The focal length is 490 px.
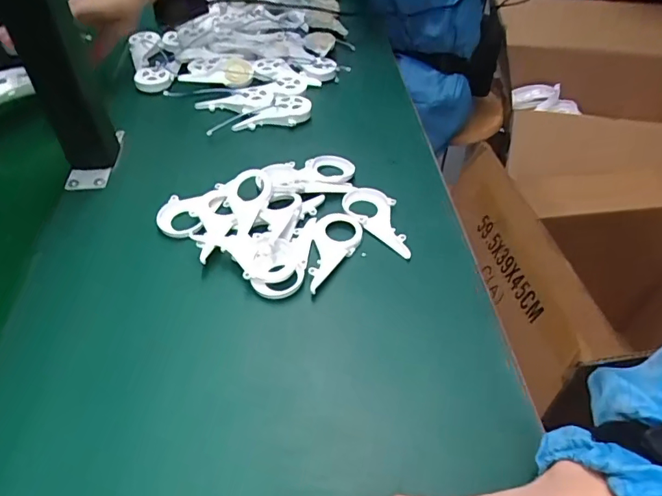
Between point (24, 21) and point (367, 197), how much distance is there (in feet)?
1.08

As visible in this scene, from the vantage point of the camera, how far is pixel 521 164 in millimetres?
1265

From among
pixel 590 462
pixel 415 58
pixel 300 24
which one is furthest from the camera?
pixel 415 58

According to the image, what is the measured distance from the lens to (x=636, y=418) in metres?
0.27

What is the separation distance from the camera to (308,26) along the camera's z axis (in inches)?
28.78

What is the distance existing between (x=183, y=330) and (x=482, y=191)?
0.48 m

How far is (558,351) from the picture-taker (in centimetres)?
56.1

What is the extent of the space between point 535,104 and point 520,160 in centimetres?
49.7

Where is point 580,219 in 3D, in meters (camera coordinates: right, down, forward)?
(0.480, -0.056, 0.936)

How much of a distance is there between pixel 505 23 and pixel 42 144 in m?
0.94

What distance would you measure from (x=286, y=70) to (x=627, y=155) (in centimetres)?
93.9

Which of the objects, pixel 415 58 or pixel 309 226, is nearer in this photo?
pixel 309 226

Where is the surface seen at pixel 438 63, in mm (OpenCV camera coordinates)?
(224, -385, 1015)

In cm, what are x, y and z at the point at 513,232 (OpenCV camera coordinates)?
(24.9, -2.1, 66.6)

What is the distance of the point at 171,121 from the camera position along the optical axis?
1.879 feet

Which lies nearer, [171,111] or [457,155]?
[171,111]

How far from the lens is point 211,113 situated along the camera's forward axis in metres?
0.59

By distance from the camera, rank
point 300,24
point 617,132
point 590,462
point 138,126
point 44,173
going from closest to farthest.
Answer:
point 590,462, point 44,173, point 138,126, point 300,24, point 617,132

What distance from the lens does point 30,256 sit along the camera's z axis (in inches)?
16.86

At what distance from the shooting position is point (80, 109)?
46.2cm

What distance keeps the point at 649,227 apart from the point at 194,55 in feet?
3.04

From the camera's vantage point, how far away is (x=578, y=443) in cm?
27.1

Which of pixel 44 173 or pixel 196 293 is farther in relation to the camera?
pixel 44 173
